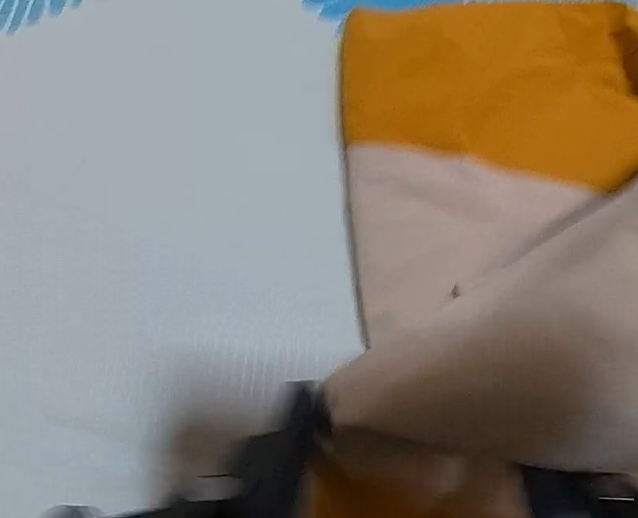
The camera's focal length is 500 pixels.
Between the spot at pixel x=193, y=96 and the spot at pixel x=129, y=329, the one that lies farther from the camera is the spot at pixel x=193, y=96.
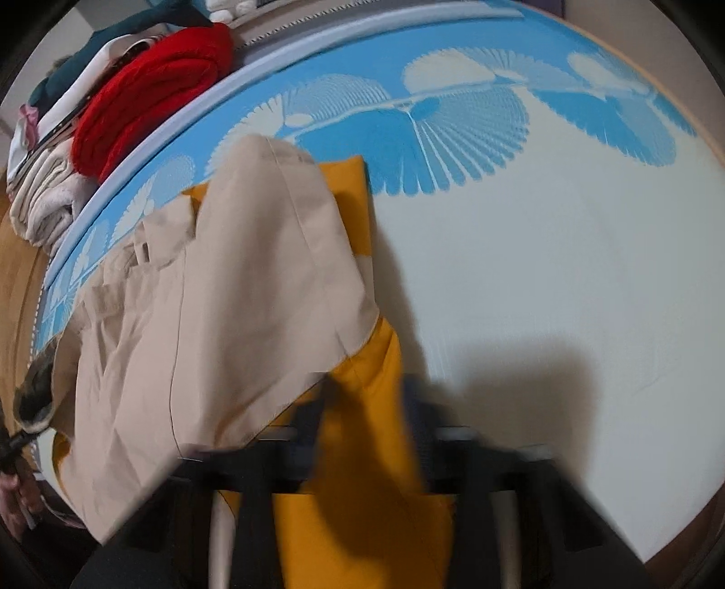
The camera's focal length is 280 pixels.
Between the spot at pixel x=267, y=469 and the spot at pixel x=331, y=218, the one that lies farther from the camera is the spot at pixel x=331, y=218.
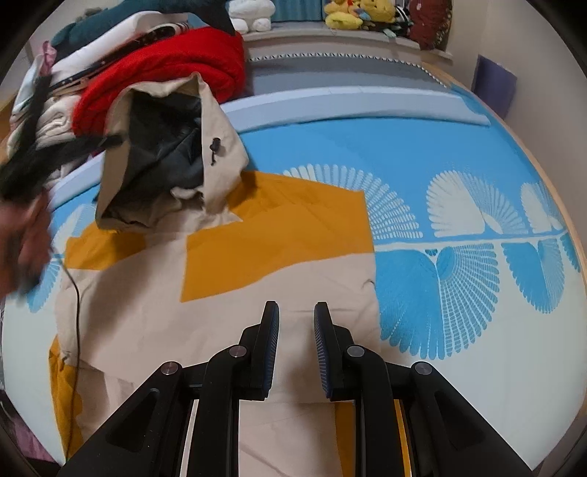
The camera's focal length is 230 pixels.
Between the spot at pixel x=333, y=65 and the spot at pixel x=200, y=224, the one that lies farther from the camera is the spot at pixel x=333, y=65.
